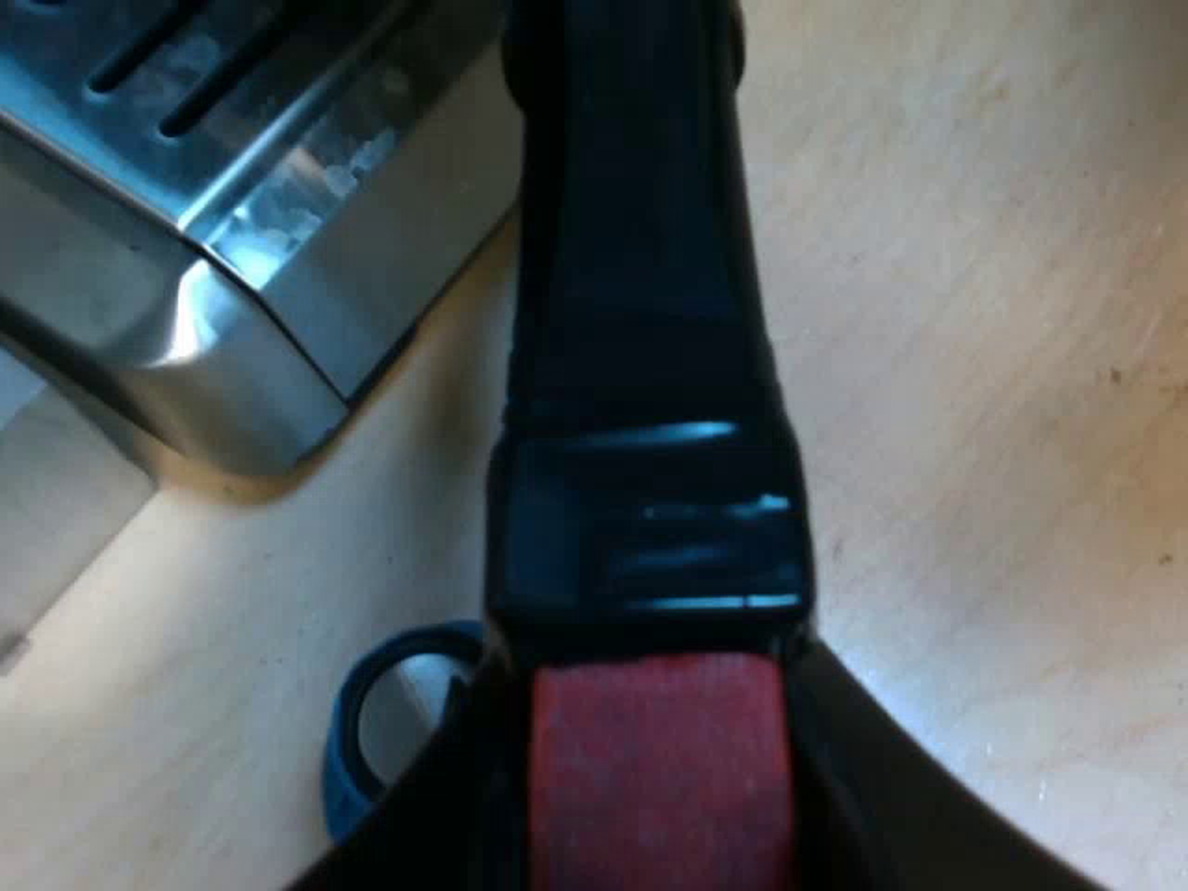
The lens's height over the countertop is 21.5 cm.
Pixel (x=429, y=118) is 5.0 cm above the countertop.
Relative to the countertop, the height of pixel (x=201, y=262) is 5.4 cm.
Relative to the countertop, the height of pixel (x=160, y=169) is 5.7 cm.
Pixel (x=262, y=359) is 4.1 cm above the countertop.
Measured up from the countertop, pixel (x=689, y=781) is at 12.5 cm.
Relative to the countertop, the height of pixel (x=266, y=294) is 5.0 cm.
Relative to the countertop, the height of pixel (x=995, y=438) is 0.0 cm.
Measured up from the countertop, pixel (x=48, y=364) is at 4.0 cm.
